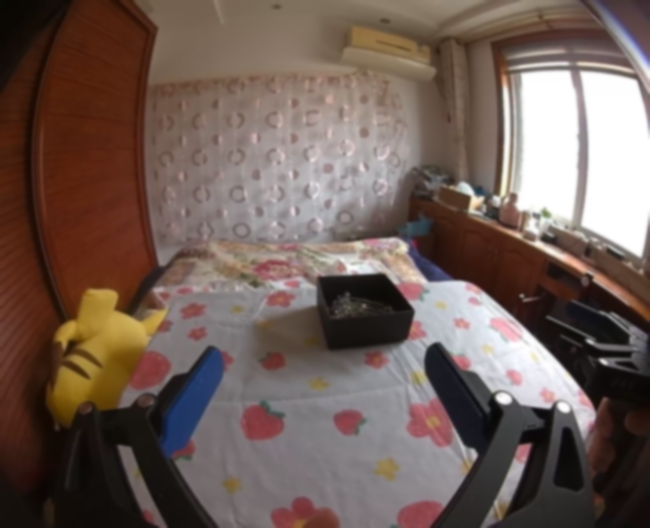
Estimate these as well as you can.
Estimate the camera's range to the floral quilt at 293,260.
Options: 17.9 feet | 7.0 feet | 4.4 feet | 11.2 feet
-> 4.4 feet
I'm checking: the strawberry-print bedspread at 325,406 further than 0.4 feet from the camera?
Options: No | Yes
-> Yes
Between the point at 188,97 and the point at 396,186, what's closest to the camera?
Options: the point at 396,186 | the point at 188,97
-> the point at 188,97
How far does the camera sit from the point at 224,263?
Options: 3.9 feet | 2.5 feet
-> 3.9 feet
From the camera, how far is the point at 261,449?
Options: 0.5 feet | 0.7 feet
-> 0.7 feet
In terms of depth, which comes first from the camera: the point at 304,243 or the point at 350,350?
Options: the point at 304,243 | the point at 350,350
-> the point at 350,350
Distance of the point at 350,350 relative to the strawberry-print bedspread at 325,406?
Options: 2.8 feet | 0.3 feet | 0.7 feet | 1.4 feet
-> 0.3 feet
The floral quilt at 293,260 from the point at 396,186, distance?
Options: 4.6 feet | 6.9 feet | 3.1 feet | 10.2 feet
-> 4.6 feet
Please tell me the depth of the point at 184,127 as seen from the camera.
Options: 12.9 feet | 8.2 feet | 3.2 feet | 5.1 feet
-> 5.1 feet
